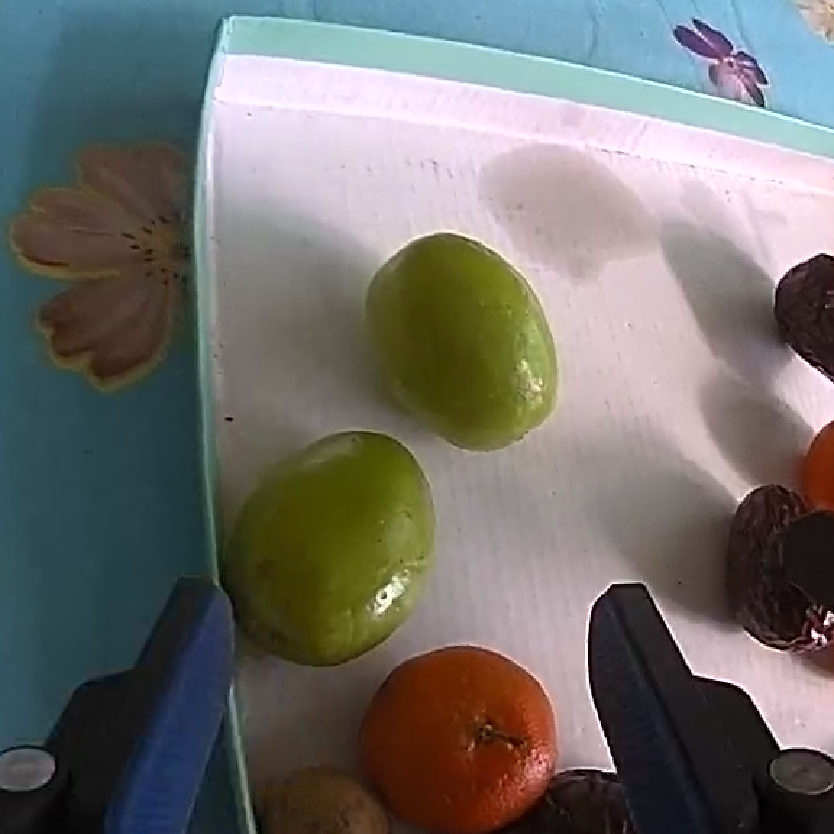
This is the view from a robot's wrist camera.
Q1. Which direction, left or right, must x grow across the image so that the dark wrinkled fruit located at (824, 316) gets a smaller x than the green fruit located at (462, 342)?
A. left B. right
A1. A.

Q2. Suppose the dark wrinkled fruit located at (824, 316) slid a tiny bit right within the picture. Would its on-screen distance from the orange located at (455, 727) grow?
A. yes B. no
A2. A.

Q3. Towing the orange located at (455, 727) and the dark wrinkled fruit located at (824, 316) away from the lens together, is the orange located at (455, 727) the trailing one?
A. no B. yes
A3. B.

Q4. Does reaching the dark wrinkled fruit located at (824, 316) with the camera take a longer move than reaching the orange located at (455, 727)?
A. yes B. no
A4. A.

